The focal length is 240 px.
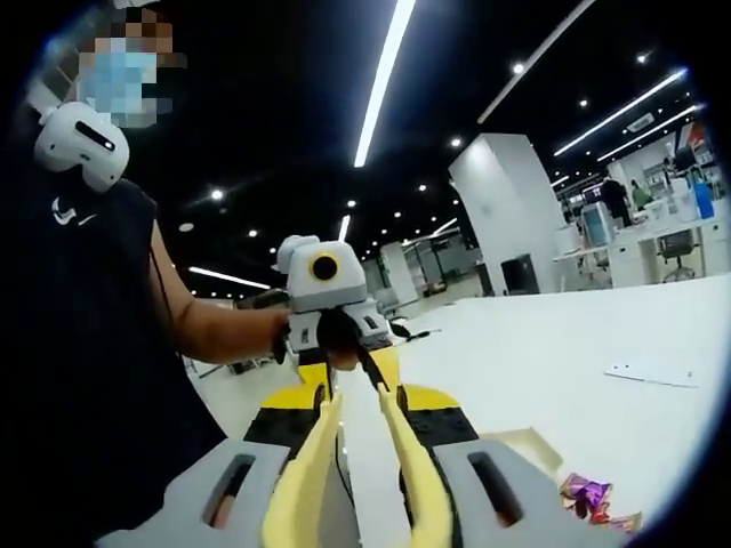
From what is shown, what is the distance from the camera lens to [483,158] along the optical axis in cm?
257.5

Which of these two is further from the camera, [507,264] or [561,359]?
[507,264]

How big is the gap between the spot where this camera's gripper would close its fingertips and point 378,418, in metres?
0.562

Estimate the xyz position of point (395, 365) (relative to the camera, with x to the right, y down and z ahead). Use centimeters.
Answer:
(2.4, 5.8, 15.5)

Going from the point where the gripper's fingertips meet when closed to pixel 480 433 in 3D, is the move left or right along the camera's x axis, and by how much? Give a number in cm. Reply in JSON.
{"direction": "right", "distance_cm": 22.9}

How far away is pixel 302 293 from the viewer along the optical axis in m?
0.228

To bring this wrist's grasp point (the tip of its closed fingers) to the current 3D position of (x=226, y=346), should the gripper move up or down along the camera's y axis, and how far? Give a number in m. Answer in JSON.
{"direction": "down", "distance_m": 0.046}

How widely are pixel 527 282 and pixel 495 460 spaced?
304.1 cm

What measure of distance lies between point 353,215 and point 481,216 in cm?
259.6

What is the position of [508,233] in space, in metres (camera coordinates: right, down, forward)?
(1.912, -0.605, 2.662)

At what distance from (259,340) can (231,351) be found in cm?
5.8

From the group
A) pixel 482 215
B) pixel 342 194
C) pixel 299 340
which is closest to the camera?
pixel 299 340

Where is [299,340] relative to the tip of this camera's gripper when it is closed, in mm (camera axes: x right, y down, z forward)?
(-63, -4, 69)

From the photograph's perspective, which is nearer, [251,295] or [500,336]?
[500,336]

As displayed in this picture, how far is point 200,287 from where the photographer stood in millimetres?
5043

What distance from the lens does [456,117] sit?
242.2cm

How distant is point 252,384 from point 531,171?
19.627ft

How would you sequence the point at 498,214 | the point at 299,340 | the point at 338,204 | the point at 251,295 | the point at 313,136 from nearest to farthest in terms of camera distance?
the point at 299,340 → the point at 313,136 → the point at 498,214 → the point at 338,204 → the point at 251,295

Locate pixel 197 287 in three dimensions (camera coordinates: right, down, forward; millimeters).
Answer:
(-4036, 170, 4982)

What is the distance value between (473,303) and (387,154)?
8.113 ft

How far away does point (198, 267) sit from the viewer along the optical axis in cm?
454.6

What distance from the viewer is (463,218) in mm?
3794

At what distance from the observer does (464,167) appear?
9.907ft

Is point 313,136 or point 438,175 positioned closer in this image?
point 313,136

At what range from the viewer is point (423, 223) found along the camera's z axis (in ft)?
18.772

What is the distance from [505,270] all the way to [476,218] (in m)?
1.000

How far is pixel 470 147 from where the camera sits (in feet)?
8.936
